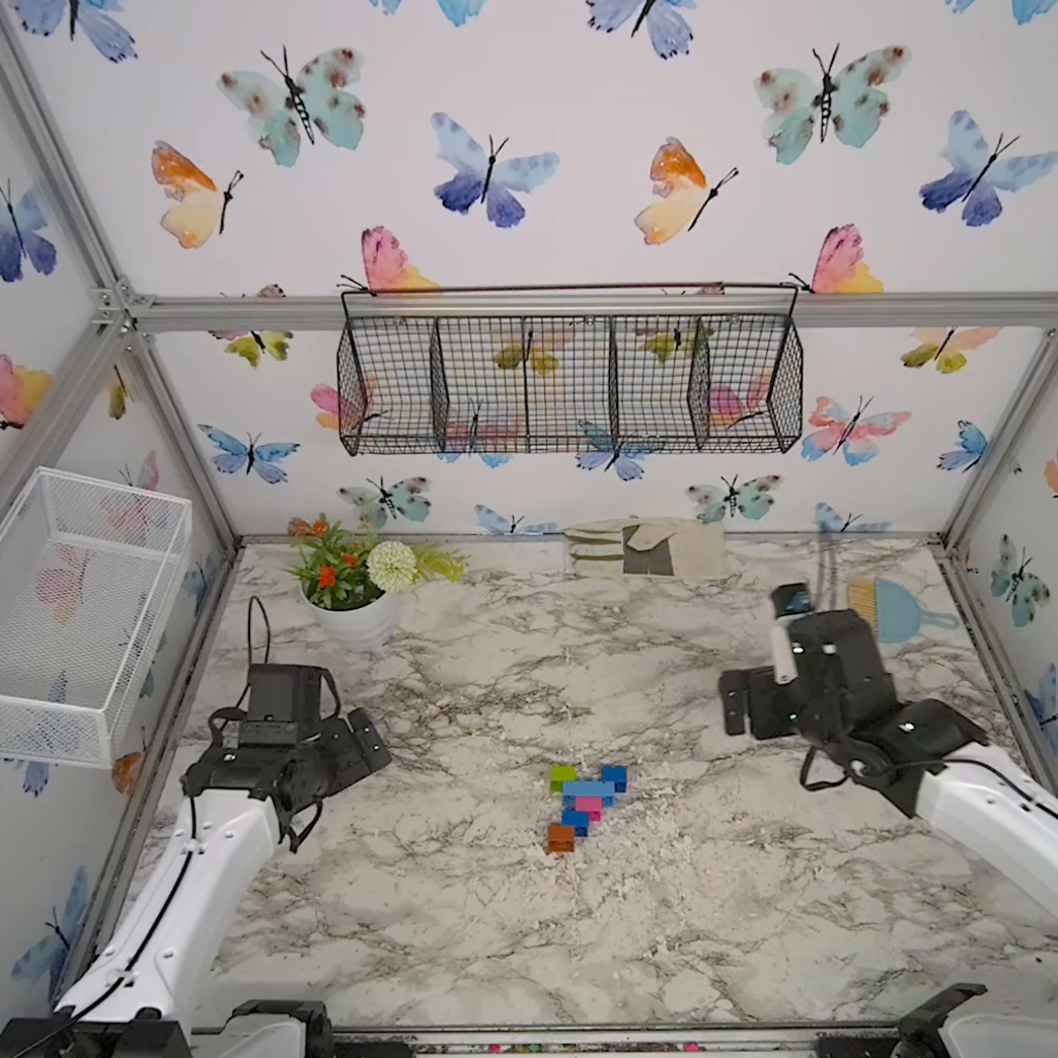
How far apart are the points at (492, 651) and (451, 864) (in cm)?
31.9
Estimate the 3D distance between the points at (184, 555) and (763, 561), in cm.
82.9
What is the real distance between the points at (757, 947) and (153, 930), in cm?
63.0
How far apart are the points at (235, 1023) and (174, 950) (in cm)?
23.8
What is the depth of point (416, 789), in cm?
96.3
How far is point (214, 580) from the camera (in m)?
1.247
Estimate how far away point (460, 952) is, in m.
0.839
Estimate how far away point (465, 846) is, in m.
0.913
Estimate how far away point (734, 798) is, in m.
0.952
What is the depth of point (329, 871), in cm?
89.7
